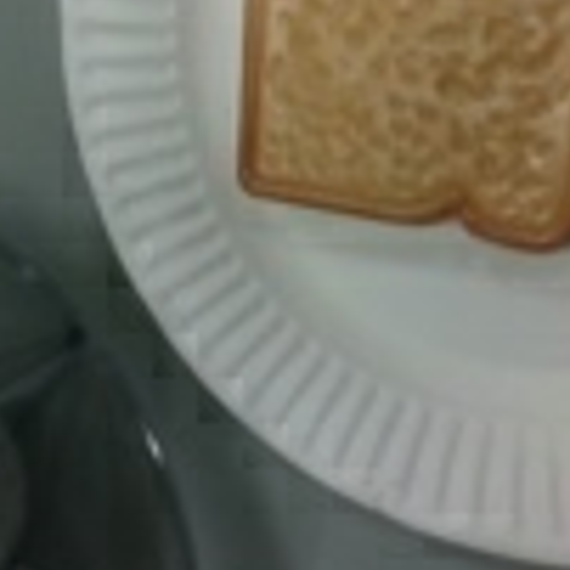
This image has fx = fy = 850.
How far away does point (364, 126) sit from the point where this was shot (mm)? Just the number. 187
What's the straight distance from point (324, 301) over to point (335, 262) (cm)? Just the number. 1.1
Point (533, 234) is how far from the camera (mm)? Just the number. 175
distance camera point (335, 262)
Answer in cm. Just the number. 21.6
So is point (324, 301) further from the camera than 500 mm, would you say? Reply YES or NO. NO.
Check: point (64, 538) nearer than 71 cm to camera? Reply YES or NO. YES.
